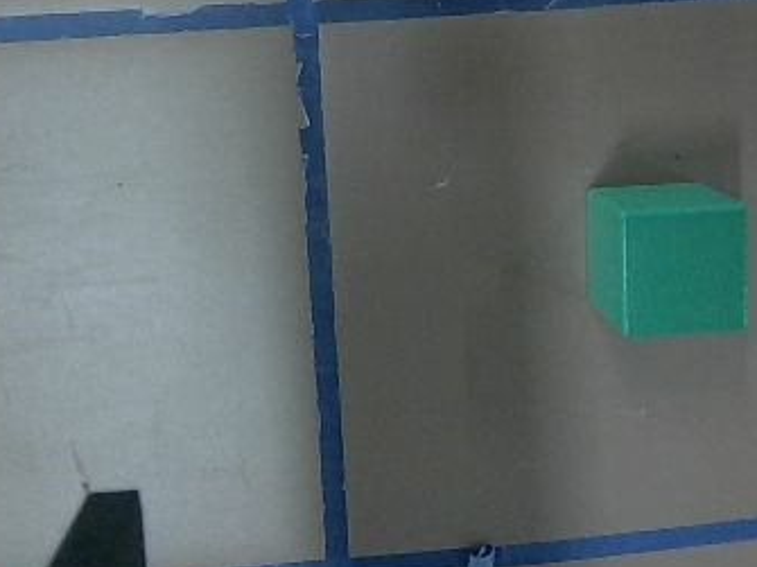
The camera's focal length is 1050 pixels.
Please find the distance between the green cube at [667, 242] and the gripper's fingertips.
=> It's 251 mm.
